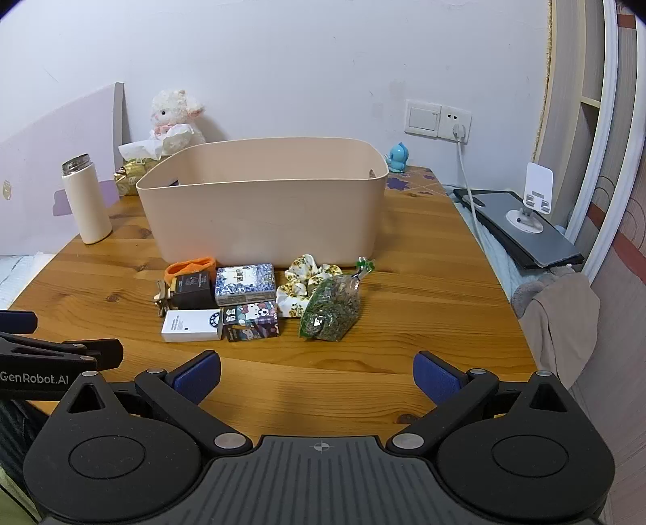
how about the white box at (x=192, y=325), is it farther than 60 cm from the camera no
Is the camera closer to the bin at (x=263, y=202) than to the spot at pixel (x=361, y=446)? no
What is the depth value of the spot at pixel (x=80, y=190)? about 35.3 cm
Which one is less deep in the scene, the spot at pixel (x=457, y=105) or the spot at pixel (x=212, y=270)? the spot at pixel (x=212, y=270)
